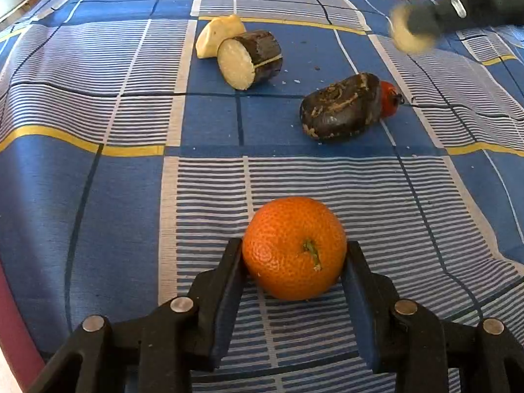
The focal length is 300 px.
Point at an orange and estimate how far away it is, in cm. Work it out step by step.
Position in the image: (293, 240)
Endpoints: (260, 209), (330, 286)
Size in the image = sqrt((330 - 260)^2 + (286 - 209)^2) = 104 px
True size ≈ 3.8 cm
Depth = focal length * true size / size in the image = 300 * 3.8 / 104 = 11.0 cm
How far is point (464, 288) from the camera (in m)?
0.120
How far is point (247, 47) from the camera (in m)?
0.165
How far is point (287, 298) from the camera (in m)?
0.102
